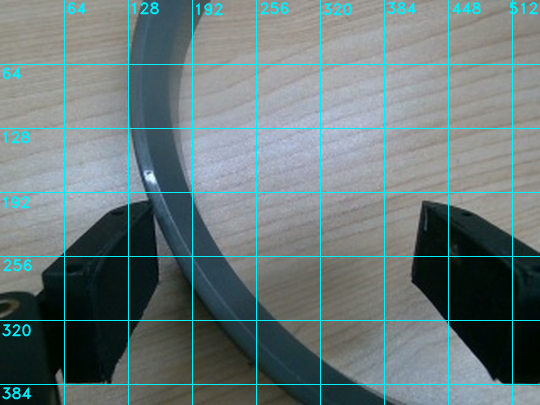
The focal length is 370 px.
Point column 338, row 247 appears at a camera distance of 127 mm.
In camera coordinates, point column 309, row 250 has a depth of 126 mm.
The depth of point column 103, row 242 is 71 mm.
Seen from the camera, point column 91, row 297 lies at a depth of 63 mm.
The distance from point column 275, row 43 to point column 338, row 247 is 86 mm.
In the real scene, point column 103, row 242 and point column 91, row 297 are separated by 12 mm, point to point.
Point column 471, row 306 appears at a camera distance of 79 mm.
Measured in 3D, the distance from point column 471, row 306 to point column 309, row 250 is 55 mm.
